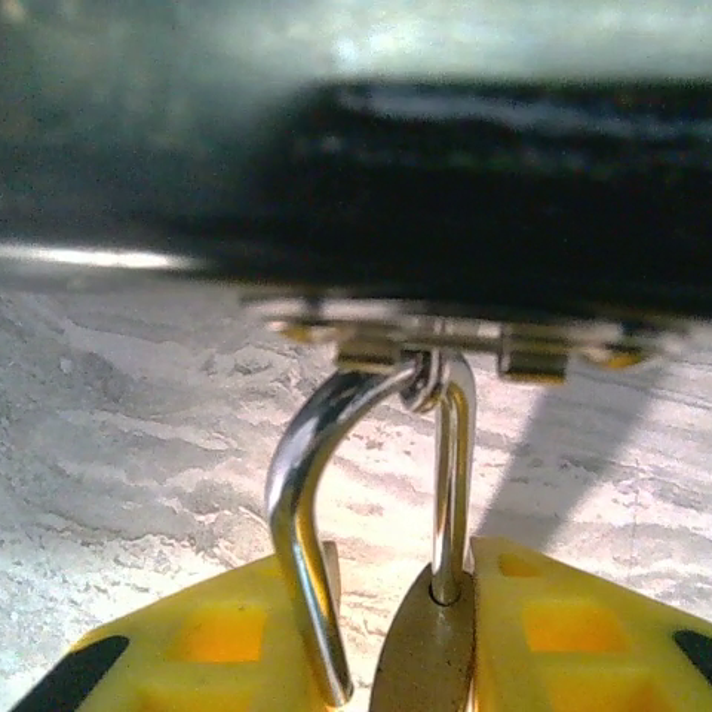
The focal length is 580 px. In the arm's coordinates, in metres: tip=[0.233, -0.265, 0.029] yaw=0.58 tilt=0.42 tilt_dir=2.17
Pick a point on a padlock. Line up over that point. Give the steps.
Padlock: pixel (427, 653)
Spot straight below the gripper: (395, 576)
Gap right in the picture ≈ 0.005 m
Gap up in the picture ≈ -0.006 m
Picture right, in the arm's axes = (cos(yaw), sin(yaw)) = (cos(0.58), sin(0.58)) = (0.836, 0.548)
Picture up, in the arm's axes = (-sin(yaw), cos(yaw)) = (-0.548, 0.836)
Move = gap right · picture right + gap up · picture up = 0.005 · (0.836, 0.548) + (-0.006) · (-0.548, 0.836) = (0.007, -0.002) m
Goal = tip + move = (0.233, -0.265) + (0.007, -0.002) = (0.240, -0.267) m
Length of the move = √(0.007² + (-0.002)²) = 0.007 m
Lined up to begin with (within 0.02 m)? 0.007 < 0.02, so yes
